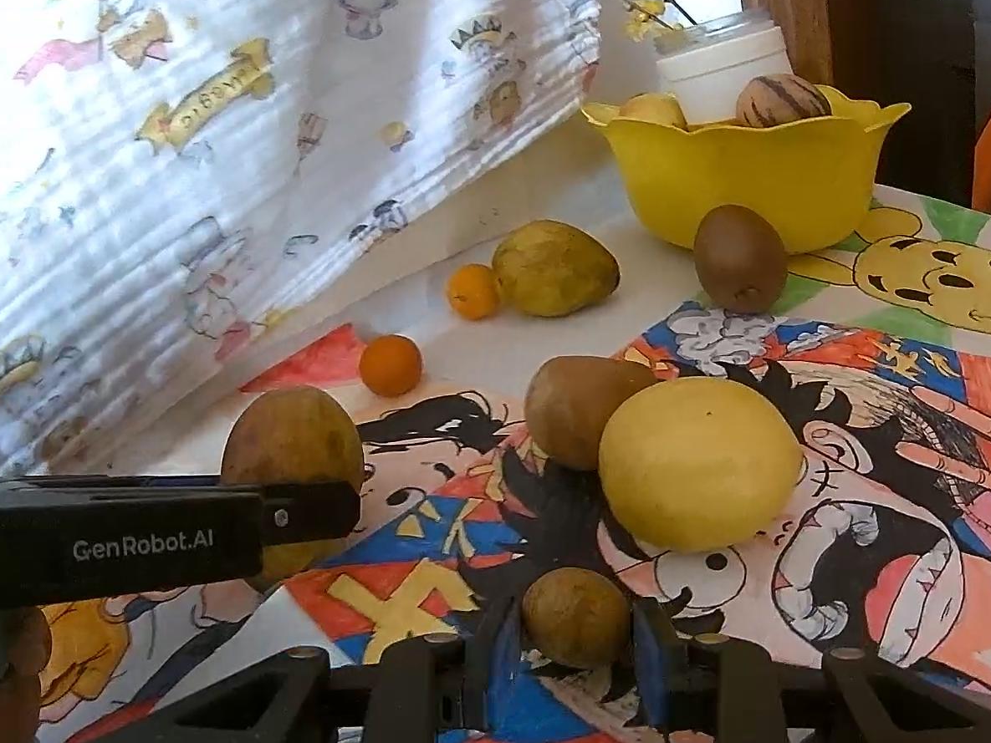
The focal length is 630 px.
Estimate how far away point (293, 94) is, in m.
0.23
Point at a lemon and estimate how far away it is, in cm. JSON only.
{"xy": [699, 465], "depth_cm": 17.3}
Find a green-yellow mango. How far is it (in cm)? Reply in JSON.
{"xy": [555, 268], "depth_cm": 32.3}
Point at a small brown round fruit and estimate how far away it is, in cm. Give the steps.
Position in the image: (576, 617)
Edge pixels: (576, 567), (576, 669)
Size in pixels = 669 - 567 = 102 px
Actual size ≈ 2.4 cm
Depth = focal length * actual size / size in pixels = 630 * 2.4 / 102 = 14.8 cm
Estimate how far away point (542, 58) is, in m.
0.34
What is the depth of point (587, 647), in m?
0.14
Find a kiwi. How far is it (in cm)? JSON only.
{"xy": [739, 257], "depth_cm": 29.3}
